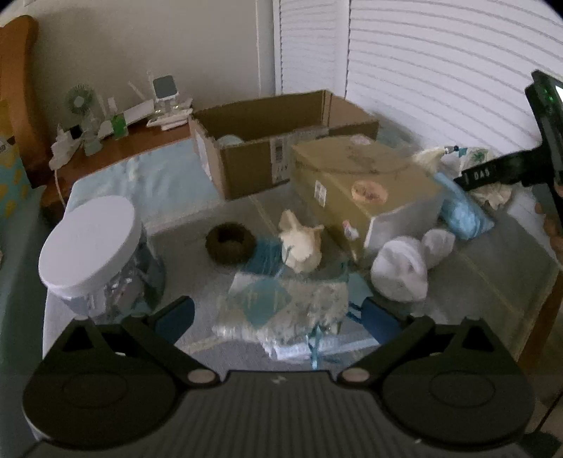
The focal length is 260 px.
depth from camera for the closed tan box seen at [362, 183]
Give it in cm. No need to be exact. 20
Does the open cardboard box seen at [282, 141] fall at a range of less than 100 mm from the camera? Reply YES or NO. NO
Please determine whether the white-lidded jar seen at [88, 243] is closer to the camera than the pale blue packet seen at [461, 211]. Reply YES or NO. YES
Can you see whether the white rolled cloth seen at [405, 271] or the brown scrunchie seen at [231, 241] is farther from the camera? brown scrunchie
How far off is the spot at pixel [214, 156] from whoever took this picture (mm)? 259
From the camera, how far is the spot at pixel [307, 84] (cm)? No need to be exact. 72
